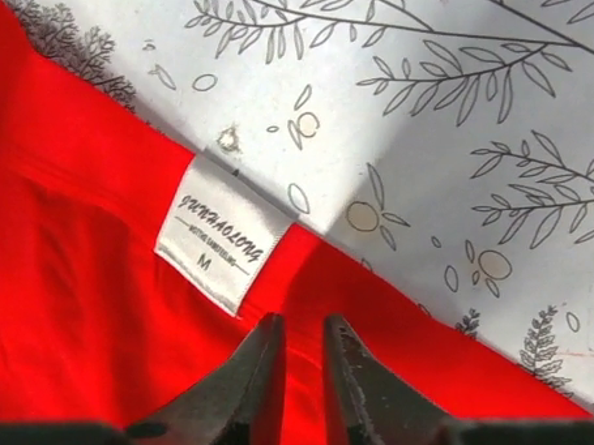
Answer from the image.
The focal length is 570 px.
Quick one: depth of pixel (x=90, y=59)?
162 millimeters
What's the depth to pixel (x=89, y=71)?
163 millimeters
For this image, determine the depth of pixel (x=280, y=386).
128 millimeters
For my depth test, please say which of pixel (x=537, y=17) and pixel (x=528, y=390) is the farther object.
pixel (x=528, y=390)
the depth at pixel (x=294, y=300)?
156 millimeters
